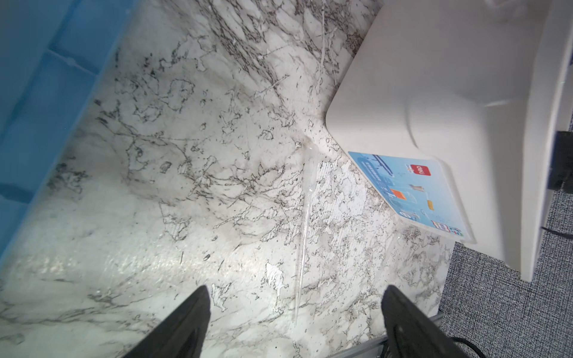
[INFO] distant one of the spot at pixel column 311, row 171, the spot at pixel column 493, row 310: spot at pixel column 493, row 310
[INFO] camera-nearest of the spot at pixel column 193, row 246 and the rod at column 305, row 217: spot at pixel column 193, row 246
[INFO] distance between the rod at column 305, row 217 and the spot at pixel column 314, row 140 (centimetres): 8.4
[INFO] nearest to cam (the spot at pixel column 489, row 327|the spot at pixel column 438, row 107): spot at pixel column 438, row 107
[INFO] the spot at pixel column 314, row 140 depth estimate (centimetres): 23.3
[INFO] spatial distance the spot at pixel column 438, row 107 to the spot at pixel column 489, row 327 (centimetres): 80.3
